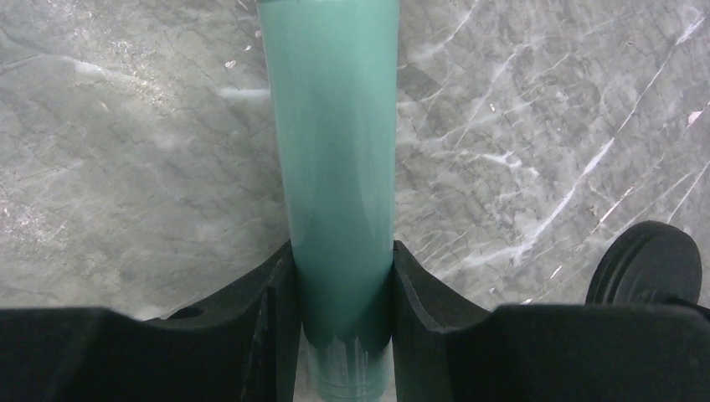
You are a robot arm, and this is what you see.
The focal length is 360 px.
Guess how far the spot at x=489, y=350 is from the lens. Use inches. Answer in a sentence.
The camera sees the spot at x=489, y=350 at a depth of 1.4 inches.
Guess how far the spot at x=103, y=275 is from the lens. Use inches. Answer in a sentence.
The camera sees the spot at x=103, y=275 at a depth of 5.0 inches.
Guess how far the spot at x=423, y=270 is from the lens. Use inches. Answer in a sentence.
The camera sees the spot at x=423, y=270 at a depth of 4.2 inches.
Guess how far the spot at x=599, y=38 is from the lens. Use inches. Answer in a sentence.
The camera sees the spot at x=599, y=38 at a depth of 8.1 inches.
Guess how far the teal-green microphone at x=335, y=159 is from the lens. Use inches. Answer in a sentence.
The camera sees the teal-green microphone at x=335, y=159 at a depth of 3.8 inches.
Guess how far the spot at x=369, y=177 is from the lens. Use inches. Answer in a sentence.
The camera sees the spot at x=369, y=177 at a depth of 4.0 inches.
